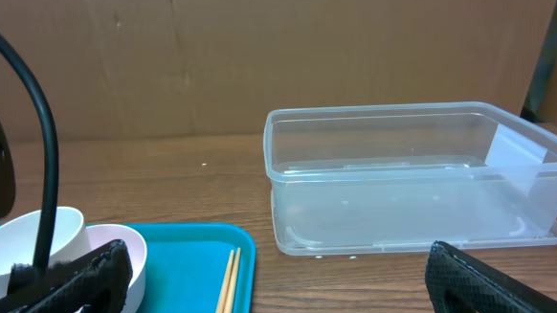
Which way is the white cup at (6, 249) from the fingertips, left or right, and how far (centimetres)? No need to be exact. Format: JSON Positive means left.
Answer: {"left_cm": 21}
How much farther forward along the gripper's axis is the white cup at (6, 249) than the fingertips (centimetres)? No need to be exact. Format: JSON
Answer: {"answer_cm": 11}
